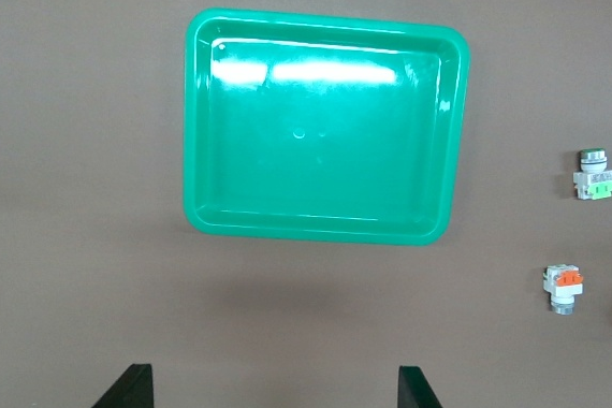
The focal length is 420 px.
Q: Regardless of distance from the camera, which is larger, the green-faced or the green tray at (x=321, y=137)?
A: The green tray.
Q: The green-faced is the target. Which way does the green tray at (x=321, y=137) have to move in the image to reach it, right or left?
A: Right.
